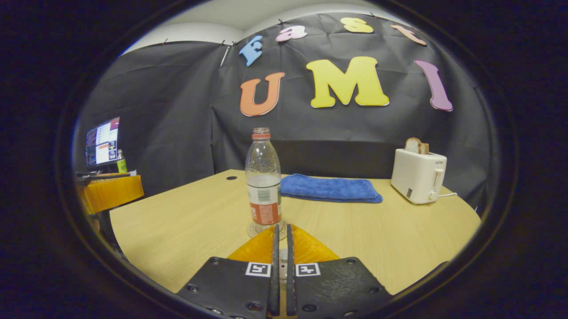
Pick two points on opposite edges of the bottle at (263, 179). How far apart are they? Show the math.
True size ≈ 5.3 cm
Edge pixels: (246, 181), (280, 178)
Size in pixels = √((280 − 246)² + (181 − 178)²) = 34 px
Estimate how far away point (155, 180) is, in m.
0.808
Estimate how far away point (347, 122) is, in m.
0.523
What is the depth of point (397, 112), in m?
0.383
